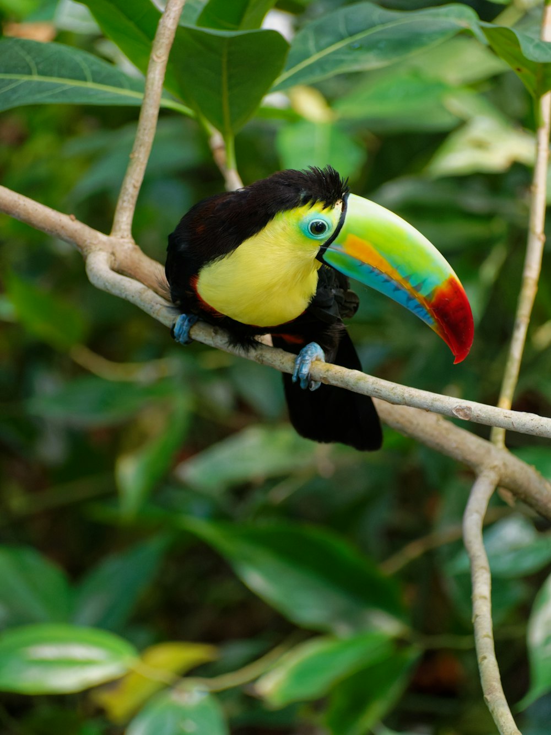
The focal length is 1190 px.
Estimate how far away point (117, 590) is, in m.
1.602
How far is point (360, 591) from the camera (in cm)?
146.9
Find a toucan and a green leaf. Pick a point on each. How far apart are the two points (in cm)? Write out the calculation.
Toucan: at (308, 285), depth ~ 105.8 cm
Green leaf: at (306, 575), depth ~ 146.1 cm
Offset across the image ~ 32.7 cm
Depth offset = 146.1 - 105.8 = 40.3 cm
Distance = sqrt(offset across the image**2 + depth offset**2) = sqrt(32.7**2 + 40.3**2) = 51.9 cm
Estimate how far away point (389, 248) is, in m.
1.005
